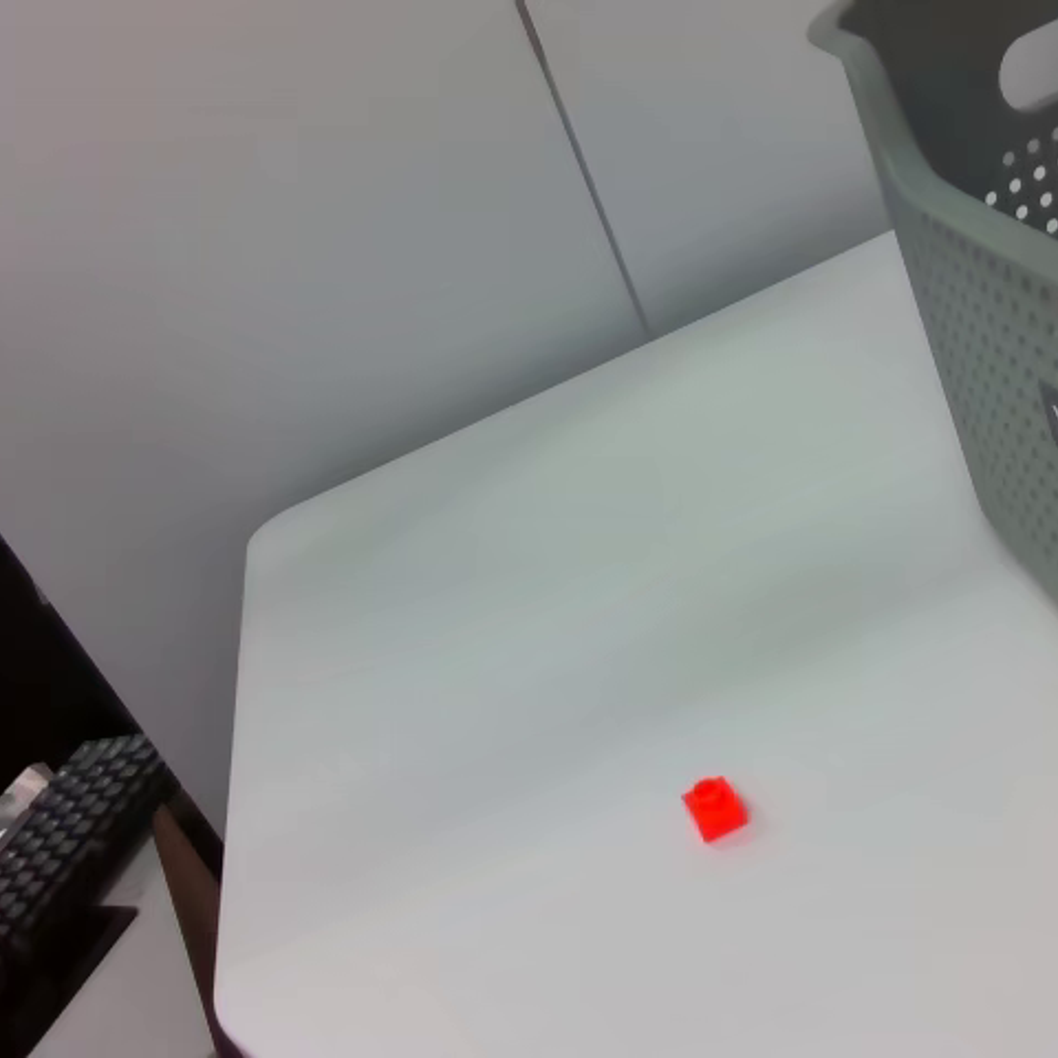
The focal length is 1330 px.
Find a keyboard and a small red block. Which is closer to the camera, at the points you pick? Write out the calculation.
Keyboard: at (47, 869), depth ≈ 93.1 cm
Small red block: at (719, 814), depth ≈ 43.5 cm
Compare the depths: 43.5 < 93.1
Closer: small red block
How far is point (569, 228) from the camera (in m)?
0.811
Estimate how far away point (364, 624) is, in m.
0.656
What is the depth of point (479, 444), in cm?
78.6
